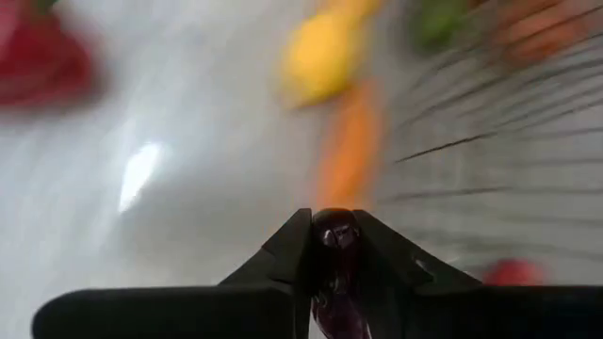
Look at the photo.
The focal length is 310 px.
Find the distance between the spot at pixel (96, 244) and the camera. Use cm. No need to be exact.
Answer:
approximately 19 centimetres
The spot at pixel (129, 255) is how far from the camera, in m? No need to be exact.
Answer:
approximately 0.20 metres
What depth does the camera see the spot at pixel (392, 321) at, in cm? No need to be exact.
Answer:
approximately 7 centimetres
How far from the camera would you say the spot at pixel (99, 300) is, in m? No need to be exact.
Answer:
approximately 0.04 metres
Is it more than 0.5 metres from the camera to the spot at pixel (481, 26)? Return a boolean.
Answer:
false
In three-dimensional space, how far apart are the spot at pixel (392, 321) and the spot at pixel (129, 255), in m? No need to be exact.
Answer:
approximately 0.19 metres
